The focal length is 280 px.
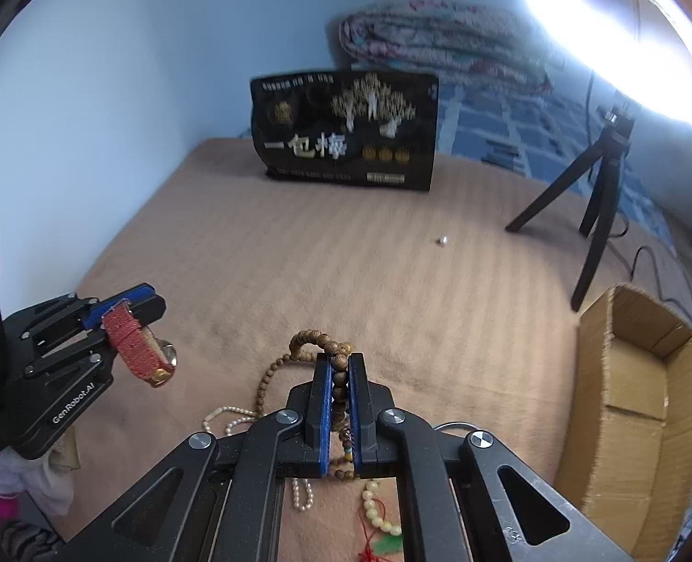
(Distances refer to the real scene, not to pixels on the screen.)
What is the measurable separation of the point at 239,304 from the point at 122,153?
0.379m

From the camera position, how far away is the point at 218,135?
51.9 centimetres

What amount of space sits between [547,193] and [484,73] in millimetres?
740

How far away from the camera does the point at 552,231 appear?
279 millimetres

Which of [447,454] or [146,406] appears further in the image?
[146,406]

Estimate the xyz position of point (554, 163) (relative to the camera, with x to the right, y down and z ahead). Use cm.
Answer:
(39.9, -22.7, 39.7)

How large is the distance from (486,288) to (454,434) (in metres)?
0.137

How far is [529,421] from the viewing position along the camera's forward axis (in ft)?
0.541

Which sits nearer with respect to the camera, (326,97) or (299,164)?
(326,97)

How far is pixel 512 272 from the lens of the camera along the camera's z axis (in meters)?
0.251

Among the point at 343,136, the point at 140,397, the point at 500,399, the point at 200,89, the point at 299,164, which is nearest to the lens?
the point at 500,399

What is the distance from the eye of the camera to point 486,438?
0.061m

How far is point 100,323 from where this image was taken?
0.124m

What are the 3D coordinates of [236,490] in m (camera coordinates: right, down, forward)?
(-0.023, 0.044, 0.044)

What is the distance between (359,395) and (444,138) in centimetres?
50.1

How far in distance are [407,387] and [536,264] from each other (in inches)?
7.67

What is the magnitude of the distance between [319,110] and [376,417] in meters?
0.328

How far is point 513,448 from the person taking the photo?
155 mm

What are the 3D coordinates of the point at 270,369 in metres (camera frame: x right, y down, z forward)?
(-0.061, 0.072, 0.217)

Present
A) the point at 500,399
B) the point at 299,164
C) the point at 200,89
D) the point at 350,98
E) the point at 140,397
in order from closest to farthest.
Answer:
the point at 500,399 < the point at 140,397 < the point at 350,98 < the point at 299,164 < the point at 200,89

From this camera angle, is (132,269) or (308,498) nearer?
(308,498)

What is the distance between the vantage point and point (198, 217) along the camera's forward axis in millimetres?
351

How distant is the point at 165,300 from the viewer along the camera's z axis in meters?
0.271
